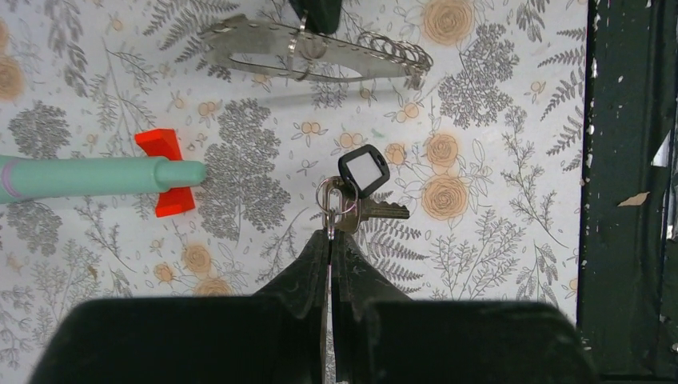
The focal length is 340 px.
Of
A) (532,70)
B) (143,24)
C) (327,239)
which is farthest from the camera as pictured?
(143,24)

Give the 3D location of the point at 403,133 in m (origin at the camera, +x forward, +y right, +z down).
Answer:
(0.296, 0.054, -0.054)

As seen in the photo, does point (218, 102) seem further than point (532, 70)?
Yes

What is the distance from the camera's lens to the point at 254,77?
302 mm

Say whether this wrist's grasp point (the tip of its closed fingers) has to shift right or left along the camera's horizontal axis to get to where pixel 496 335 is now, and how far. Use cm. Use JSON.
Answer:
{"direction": "right", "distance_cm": 1.6}

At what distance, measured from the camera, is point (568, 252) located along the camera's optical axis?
0.969 feet

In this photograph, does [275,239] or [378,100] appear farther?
[275,239]

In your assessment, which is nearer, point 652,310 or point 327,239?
point 327,239

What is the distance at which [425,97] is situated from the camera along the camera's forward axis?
0.290m

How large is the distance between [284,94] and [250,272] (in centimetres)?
16.8

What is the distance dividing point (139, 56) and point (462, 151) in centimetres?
30.1

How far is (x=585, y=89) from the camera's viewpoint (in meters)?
0.276

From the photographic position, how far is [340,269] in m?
0.098

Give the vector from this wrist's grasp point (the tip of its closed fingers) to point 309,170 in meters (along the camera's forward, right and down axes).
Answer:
(0.159, -0.026, -0.042)

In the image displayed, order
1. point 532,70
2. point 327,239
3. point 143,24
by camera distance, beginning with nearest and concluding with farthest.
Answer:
point 327,239, point 532,70, point 143,24

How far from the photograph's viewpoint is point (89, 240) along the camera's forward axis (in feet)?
1.117

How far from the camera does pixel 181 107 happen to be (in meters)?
0.312

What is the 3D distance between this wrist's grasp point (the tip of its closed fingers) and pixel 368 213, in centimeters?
2.1

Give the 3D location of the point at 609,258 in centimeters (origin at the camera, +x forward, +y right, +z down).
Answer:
(29.2, 23.1, 5.4)

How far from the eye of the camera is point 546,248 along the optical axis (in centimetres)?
29.7

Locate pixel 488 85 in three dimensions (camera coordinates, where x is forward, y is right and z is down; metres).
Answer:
(0.284, 0.122, -0.092)

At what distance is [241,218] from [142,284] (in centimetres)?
12.6

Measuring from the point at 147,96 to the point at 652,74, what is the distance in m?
0.426

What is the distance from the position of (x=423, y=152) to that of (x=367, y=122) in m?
0.055

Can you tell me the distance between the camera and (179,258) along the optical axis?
1.092 feet

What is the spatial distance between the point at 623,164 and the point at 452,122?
0.144 m

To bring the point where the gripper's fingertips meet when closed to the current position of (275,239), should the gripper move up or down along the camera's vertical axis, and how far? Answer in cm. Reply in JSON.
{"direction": "down", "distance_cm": 2.2}
